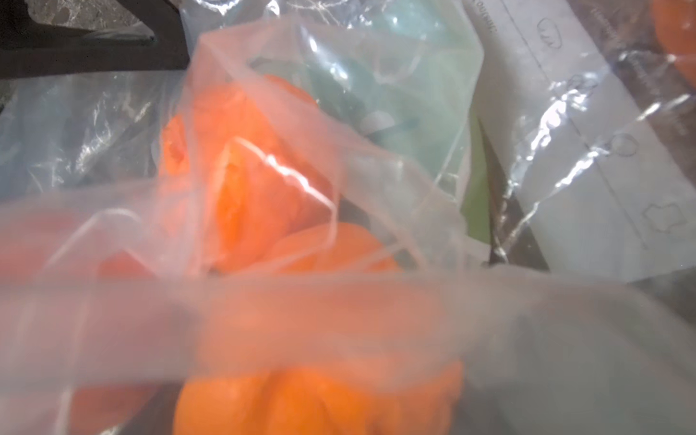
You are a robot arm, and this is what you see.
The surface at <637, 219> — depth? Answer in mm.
121 mm
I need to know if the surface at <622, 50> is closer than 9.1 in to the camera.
yes
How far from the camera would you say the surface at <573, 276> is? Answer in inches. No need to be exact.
5 in
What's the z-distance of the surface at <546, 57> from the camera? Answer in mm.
141 mm
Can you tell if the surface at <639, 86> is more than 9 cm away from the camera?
yes
